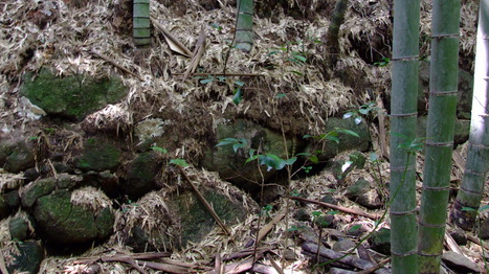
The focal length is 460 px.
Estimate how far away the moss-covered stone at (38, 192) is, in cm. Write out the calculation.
Endpoints: (21, 205), (57, 179)
Real span ≈ 25.6 cm
Span in pixels = √((57 - 21)² + (205 - 179)²) = 44 px
Distance = focal length · real span / span in pixels = 460 · 25.6 / 44 = 267.6 cm
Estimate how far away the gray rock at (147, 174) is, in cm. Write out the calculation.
Endpoints: (150, 150), (133, 199)
Real span ≈ 32.4 cm
Span in pixels = √((150 - 133)² + (199 - 150)²) = 52 px
Distance = focal length · real span / span in pixels = 460 · 32.4 / 52 = 286.6 cm
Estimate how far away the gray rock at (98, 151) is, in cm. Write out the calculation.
Endpoints: (75, 157), (121, 157)
Real span ≈ 28.3 cm
Span in pixels = 121 - 75 = 46 px
Distance = focal length · real span / span in pixels = 460 · 28.3 / 46 = 283.0 cm
